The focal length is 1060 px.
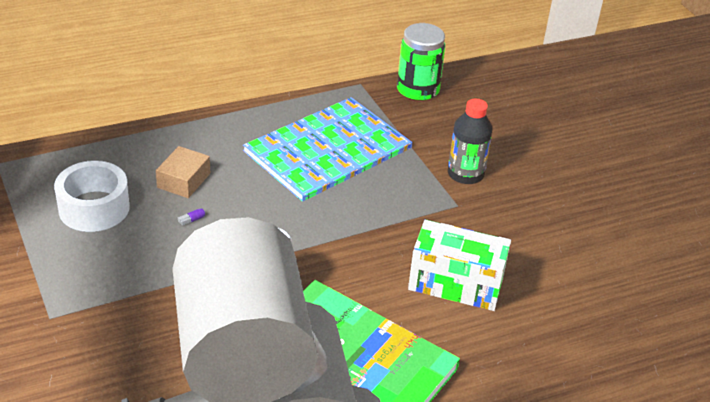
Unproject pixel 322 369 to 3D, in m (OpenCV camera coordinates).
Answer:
(-0.029, 0.151, 0.950)

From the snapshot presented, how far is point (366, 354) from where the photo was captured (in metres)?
1.332

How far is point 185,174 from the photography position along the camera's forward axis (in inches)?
61.17

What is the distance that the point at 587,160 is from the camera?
1695 mm

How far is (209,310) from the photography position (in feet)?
2.763

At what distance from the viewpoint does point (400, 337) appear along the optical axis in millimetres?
1358

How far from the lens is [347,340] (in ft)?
4.422

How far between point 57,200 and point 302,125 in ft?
1.350

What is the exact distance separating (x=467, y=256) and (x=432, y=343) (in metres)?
0.128

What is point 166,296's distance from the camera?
1.415 metres

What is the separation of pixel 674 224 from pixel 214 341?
37.80 inches

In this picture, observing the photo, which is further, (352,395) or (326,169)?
(326,169)

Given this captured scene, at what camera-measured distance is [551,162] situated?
5.527ft

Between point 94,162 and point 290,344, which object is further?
point 94,162

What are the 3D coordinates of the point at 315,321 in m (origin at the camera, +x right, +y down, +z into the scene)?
(-0.038, 0.114, 1.000)

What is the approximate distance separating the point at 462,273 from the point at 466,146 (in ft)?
0.838

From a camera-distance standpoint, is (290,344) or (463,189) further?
(463,189)

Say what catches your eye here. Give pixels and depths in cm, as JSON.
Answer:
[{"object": "box", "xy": [459, 265], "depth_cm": 139.6}, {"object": "plug", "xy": [192, 216], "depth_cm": 151.8}]
